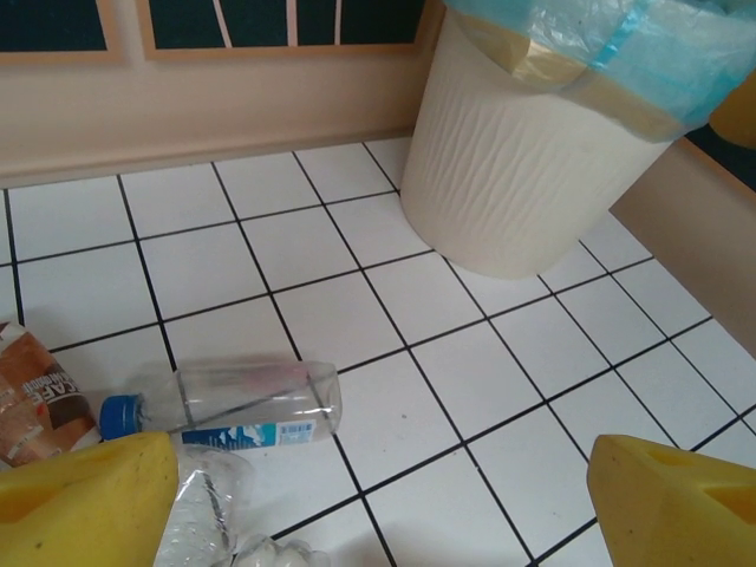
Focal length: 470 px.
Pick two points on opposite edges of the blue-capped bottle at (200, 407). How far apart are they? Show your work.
Physical size ≈ 16.3 cm
Opposite edges: (100, 411), (340, 403)
Size in pixels = √((340 - 100)² + (411 - 403)²) = 240 px
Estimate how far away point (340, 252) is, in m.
0.501
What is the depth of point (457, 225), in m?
0.487
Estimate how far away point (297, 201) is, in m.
0.532
